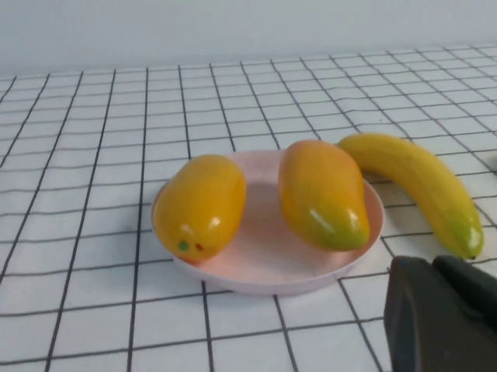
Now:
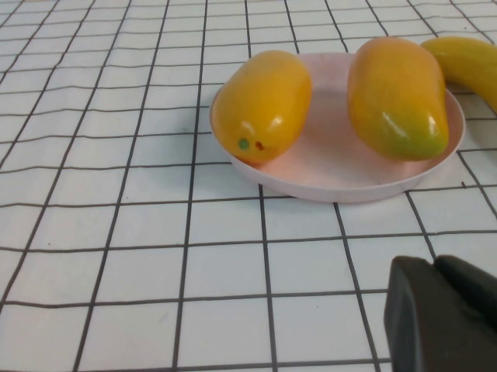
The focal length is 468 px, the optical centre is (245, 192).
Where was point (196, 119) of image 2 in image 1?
[139, 217]
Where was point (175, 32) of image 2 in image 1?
[116, 131]
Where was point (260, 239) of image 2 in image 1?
[204, 336]
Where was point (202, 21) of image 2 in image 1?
[142, 120]
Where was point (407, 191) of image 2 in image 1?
[339, 279]
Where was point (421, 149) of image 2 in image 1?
[346, 241]
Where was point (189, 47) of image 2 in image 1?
[130, 146]
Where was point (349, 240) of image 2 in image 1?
[289, 332]
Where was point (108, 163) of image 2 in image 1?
[50, 268]
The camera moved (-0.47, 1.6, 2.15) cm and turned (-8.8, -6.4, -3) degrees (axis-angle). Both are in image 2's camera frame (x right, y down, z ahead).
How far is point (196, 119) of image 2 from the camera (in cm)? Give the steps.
Match in image 1: (139, 217)
Lens distortion: small
Without the rotation = (139, 217) rotated by (8.8, 6.4, 3) degrees = (193, 141)
Disparity in y = 141 - 119 = 22 px
Pixels from centre = 141 - 192 = -51 px
Depth = (focal length * move down - pixels from centre * move ahead) / disparity = (468 * 1.6 - (-51) * 2.15) / 22 = (748.8 - (-109.65)) / 22 = 858.45 / 22 = 39.0 cm
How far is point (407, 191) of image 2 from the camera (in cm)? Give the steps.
Match in image 1: (339, 279)
Lens distortion: small
Without the rotation = (339, 279) rotated by (8.8, 6.4, 3) degrees = (390, 214)
Disparity in y = 214 - 191 = 23 px
Pixels from centre = 214 - 192 = 22 px
Depth = (focal length * move down - pixels from centre * move ahead) / disparity = (468 * 1.6 - 22 * 2.15) / 23 = (748.8 - 47.3) / 23 = 701.5 / 23 = 30.5 cm
